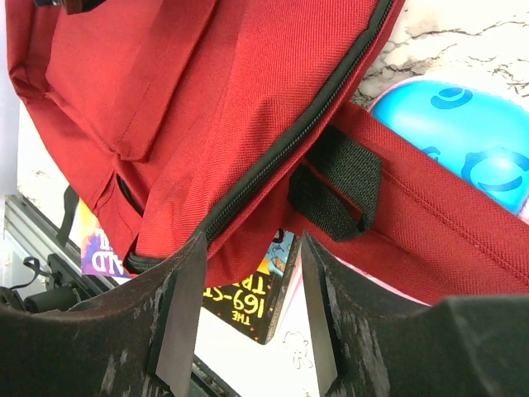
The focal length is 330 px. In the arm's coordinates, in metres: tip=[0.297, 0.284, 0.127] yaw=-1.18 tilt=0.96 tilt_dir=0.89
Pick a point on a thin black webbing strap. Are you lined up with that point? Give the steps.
Thin black webbing strap: pixel (350, 167)
Spot straight below the gripper: (312, 226)
Offset right in the picture ≈ 0.027 m
Offset up in the picture ≈ 0.035 m
Picture right, in the arm's axes = (cos(yaw), sin(yaw)) = (cos(-1.18), sin(-1.18)) = (0.381, -0.925)
Picture up, in the arm's axes = (-sin(yaw), cos(yaw)) = (0.925, 0.381)
Move = offset right * picture right + offset up * picture up = 0.027 * (0.381, -0.925) + 0.035 * (0.925, 0.381) = (0.043, -0.012) m
Target = tip + move = (0.297, 0.284) + (0.043, -0.012) = (0.340, 0.272) m
Distance to move = sqrt(0.043^2 + (-0.012)^2) = 0.045 m
Lined up (within 0.02 m)? 0.045 >= 0.02, so no
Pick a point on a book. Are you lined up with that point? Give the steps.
Book: pixel (250, 303)
Spot straight below the gripper: (312, 226)
Offset right in the picture ≈ -0.077 m
Offset up in the picture ≈ -0.076 m
Picture right, in the arm's axes = (cos(yaw), sin(yaw)) = (cos(-1.18), sin(-1.18)) = (0.381, -0.925)
Picture up, in the arm's axes = (-sin(yaw), cos(yaw)) = (0.925, 0.381)
Move = offset right * picture right + offset up * picture up = -0.077 * (0.381, -0.925) + (-0.076) * (0.925, 0.381) = (-0.100, 0.042) m
Target = tip + move = (0.297, 0.284) + (-0.100, 0.042) = (0.197, 0.326) m
Distance to move = sqrt((-0.100)^2 + 0.042^2) = 0.108 m
Lined up (within 0.02 m)? 0.108 >= 0.02, so no
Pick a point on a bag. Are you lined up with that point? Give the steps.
Bag: pixel (192, 117)
Spot straight below the gripper: (312, 226)
Offset right in the picture ≈ -0.121 m
Offset up in the picture ≈ 0.081 m
Picture right, in the arm's axes = (cos(yaw), sin(yaw)) = (cos(-1.18), sin(-1.18)) = (0.381, -0.925)
Picture up, in the arm's axes = (-sin(yaw), cos(yaw)) = (0.925, 0.381)
Move = offset right * picture right + offset up * picture up = -0.121 * (0.381, -0.925) + 0.081 * (0.925, 0.381) = (0.029, 0.143) m
Target = tip + move = (0.297, 0.284) + (0.029, 0.143) = (0.326, 0.427) m
Distance to move = sqrt(0.029^2 + 0.143^2) = 0.146 m
Lined up (within 0.02 m)? 0.146 >= 0.02, so no
